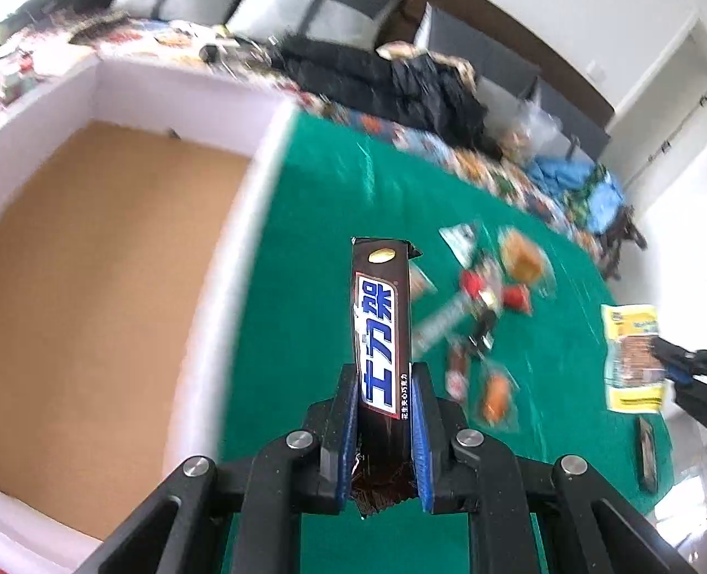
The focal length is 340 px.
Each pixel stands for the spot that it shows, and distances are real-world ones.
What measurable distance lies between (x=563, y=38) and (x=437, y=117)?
1055 millimetres

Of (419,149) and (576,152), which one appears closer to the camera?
(419,149)

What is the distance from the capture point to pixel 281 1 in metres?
0.892

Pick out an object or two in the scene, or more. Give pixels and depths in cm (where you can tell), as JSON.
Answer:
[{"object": "brown floor", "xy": [74, 261]}, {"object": "green cloth", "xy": [334, 182], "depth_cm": 47.3}]

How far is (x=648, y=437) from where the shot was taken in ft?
1.377

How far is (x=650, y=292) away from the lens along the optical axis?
174.0 centimetres

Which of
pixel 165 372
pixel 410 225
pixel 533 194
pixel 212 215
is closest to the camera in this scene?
pixel 165 372

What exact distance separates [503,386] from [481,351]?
1.99 inches

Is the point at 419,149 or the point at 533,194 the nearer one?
the point at 419,149

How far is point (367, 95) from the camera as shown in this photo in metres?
0.918

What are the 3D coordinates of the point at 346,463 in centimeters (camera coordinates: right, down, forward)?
(-0.2, 4.1, 7.3)

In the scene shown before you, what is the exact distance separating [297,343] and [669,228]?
2.784 meters

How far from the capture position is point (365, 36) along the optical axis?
3.444ft

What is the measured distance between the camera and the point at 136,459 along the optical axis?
0.604ft

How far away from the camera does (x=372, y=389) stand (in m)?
0.104

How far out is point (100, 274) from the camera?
9.68 inches

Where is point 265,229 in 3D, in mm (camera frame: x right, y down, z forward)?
(-97, -62, 364)

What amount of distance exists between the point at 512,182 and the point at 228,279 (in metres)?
1.181
